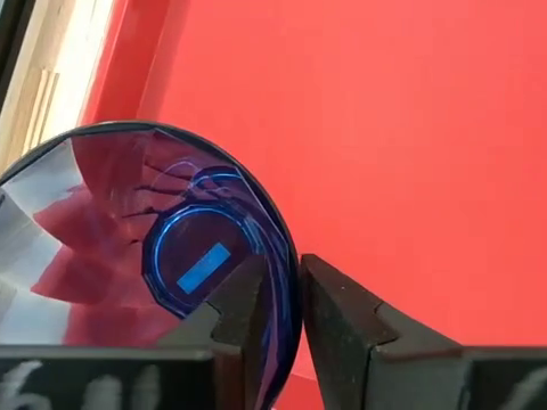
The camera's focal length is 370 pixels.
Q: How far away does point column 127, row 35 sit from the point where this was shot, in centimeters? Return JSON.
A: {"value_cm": 19.3}
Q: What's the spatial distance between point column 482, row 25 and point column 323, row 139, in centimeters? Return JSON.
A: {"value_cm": 10.9}
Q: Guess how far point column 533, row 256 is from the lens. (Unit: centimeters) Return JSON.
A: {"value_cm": 20.0}
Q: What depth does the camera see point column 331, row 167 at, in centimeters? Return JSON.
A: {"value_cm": 20.4}
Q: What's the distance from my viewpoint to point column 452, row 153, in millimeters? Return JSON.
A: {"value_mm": 205}
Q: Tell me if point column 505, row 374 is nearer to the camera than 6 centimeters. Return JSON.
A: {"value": true}
